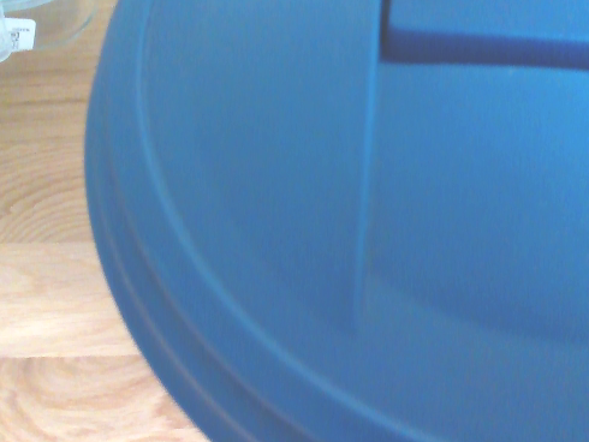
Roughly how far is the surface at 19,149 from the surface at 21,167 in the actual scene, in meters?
0.010 meters
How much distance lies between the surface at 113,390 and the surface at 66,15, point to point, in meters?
0.172 meters
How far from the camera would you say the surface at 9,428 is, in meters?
0.290 meters
